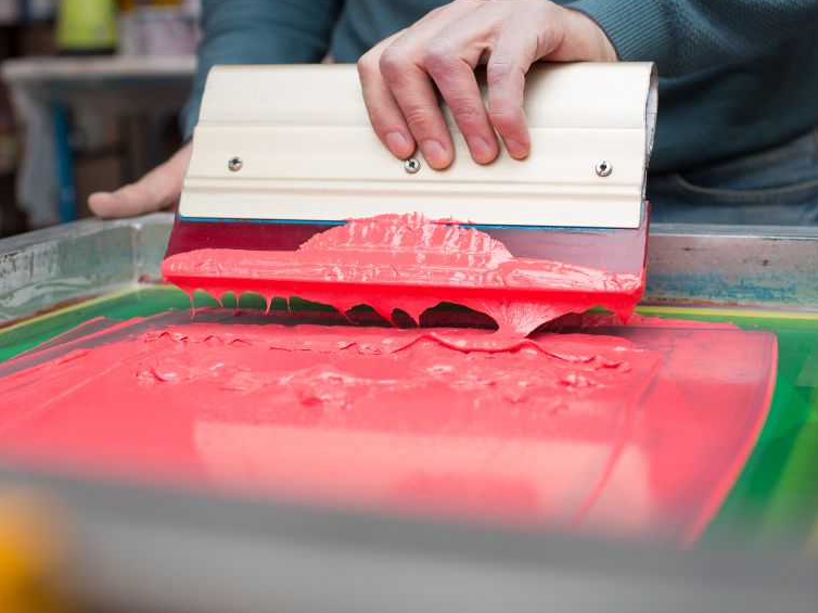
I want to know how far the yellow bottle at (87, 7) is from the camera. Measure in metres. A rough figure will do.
I'd say 2.40 m.

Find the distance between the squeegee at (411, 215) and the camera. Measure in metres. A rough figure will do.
About 1.19 m.

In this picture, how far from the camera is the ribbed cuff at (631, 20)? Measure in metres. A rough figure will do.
Estimated at 1.22 m.

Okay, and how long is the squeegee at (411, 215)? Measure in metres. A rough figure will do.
close to 0.32 m

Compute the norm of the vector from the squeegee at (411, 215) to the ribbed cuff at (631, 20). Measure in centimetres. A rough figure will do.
About 21 cm apart.

